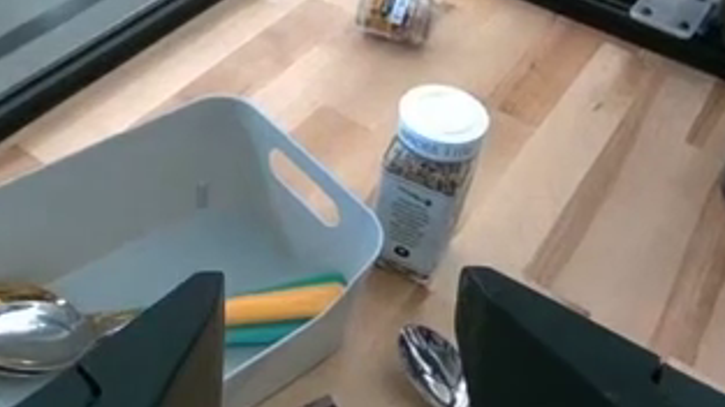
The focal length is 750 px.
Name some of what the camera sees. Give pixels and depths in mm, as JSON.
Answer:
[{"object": "spoon", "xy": [10, 322], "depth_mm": 344}, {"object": "white bin", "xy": [154, 246], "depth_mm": 424}]

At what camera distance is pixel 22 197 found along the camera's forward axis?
35.3cm

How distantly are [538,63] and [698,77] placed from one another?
0.411 ft

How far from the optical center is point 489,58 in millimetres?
596

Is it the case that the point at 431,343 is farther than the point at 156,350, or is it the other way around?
the point at 431,343

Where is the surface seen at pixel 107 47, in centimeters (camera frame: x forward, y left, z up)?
(52.5, 18.6, 11.4)

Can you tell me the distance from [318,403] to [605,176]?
0.260m

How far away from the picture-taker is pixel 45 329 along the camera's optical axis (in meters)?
0.349

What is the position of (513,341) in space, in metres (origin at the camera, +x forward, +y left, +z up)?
(0.089, -0.017, -0.016)

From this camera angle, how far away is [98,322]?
0.374 meters

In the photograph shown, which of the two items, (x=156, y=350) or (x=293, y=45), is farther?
(x=293, y=45)

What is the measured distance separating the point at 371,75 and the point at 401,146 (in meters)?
0.200

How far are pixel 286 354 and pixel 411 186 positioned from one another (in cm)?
10.6

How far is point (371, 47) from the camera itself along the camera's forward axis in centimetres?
59.0

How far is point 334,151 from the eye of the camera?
0.504m

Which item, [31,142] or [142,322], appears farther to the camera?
[31,142]

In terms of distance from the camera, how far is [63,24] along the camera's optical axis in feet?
6.353

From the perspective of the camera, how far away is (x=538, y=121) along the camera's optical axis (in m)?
0.552
